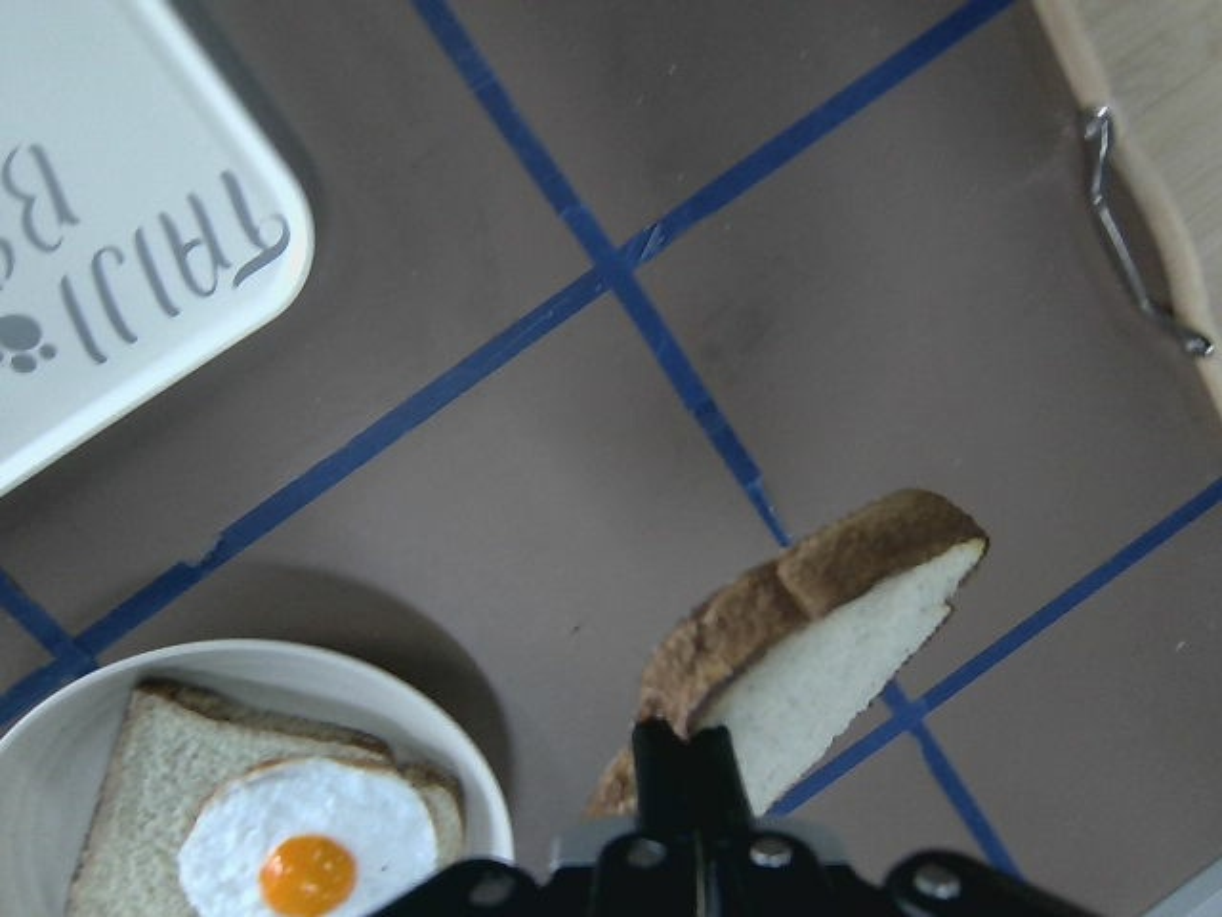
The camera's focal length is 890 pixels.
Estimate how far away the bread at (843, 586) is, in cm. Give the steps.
True size ~ 5.7 cm
Endpoints: (718, 724), (927, 494)
Size in pixels = sqrt((927 - 718)**2 + (724 - 494)**2) = 311 px
Depth = focal length * true size / size in pixels = 890 * 5.7 / 311 = 16.3 cm
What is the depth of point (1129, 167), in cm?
34.2
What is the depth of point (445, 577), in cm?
34.3
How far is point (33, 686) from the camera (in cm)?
32.6
